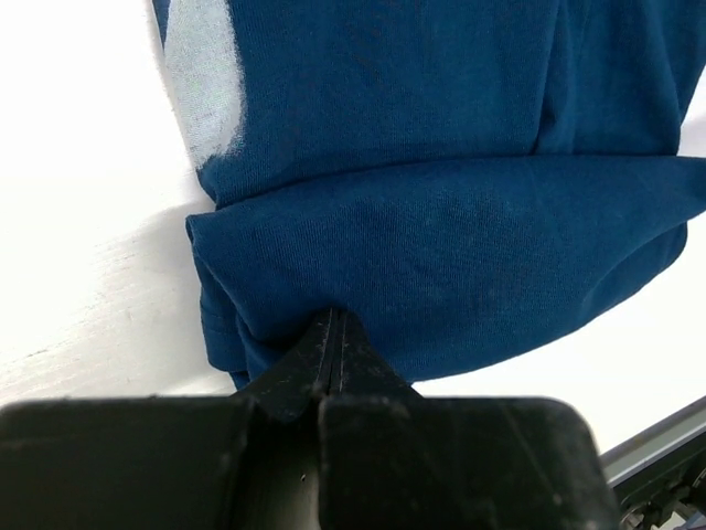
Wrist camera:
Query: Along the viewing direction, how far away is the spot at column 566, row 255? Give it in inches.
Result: approx. 5.9 inches
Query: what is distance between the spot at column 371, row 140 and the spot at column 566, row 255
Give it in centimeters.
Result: approx. 7.9 centimeters
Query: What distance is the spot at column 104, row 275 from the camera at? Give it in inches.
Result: approx. 5.0 inches
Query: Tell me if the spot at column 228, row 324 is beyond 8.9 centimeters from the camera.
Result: yes
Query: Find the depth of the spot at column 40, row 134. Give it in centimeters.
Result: approx. 10.8 centimeters
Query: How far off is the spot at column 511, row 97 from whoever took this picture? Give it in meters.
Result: approx. 0.146 meters
